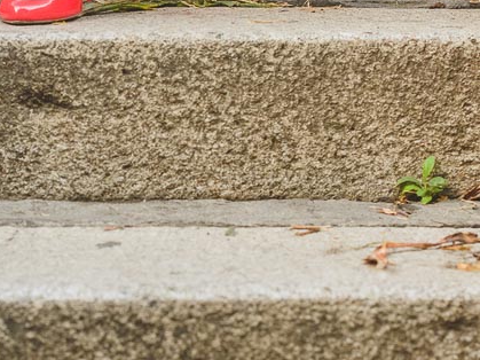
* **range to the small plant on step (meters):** 1.4
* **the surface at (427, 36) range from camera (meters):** 1.4
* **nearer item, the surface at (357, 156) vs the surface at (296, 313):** surface at (296, 313)
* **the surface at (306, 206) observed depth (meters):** 1.3
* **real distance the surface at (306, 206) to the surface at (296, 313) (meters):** 0.2
